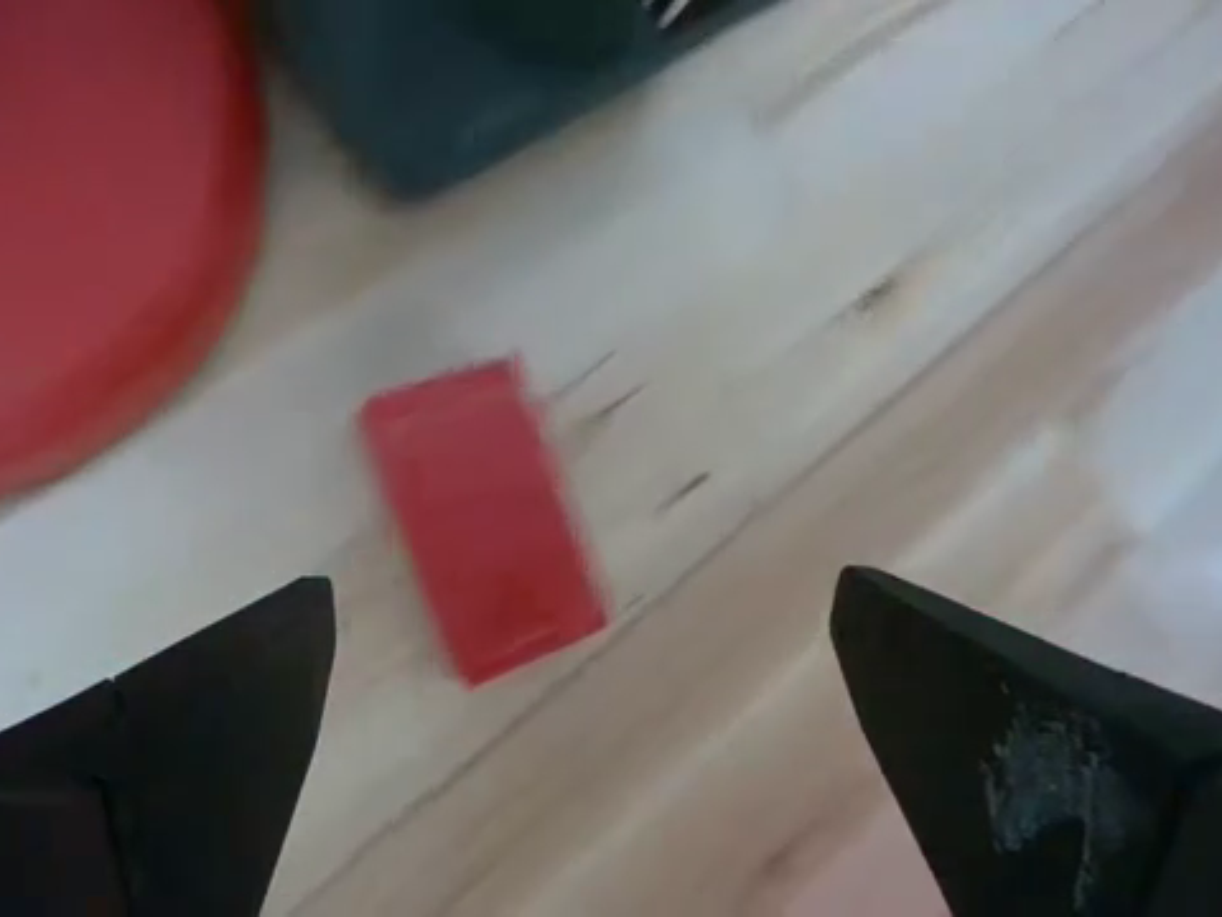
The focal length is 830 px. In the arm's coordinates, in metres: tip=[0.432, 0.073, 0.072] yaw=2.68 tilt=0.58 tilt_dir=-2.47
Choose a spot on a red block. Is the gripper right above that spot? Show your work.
Red block: at (482, 518)
Spot straight below the gripper: (490, 610)
Offset right in the image ≈ -0.003 m
Offset up in the image ≈ 0.019 m
Image right, in the arm's axes = (cos(yaw), sin(yaw)) = (cos(2.68), sin(2.68)) = (-0.895, 0.445)
Image up, in the arm's axes = (-sin(yaw), cos(yaw)) = (-0.445, -0.895)
Move = offset right · image right + offset up · image up = -0.003 · (-0.895, 0.445) + 0.019 · (-0.445, -0.895) = (-0.006, -0.018) m
Goal = tip + move = (0.432, 0.073) + (-0.006, -0.018) = (0.426, 0.055) m
Distance to move = √((-0.006)² + (-0.018)²) = 0.019 m
Lined up (within 0.02 m)? 0.019 < 0.02, so yes
